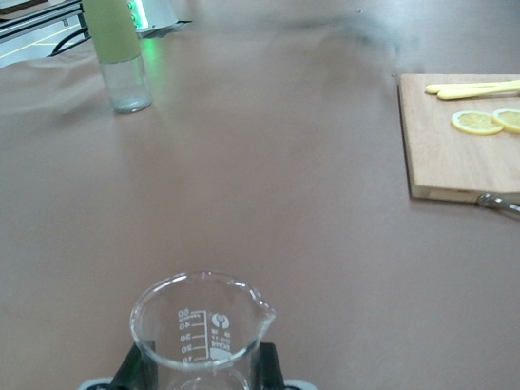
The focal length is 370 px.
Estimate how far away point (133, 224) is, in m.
0.394
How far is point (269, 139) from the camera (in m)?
0.509
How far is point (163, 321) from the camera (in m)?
0.164
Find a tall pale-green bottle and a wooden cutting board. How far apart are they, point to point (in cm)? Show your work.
Tall pale-green bottle: at (108, 18), depth ~ 53.8 cm
Wooden cutting board: at (454, 165), depth ~ 39.2 cm
Difference in the image plane ~ 48.5 cm
Depth difference = 53.8 - 39.2 = 14.6 cm
Total distance = sqrt(difference in the image plane**2 + depth difference**2) = sqrt(48.5**2 + 14.6**2) = 50.6 cm
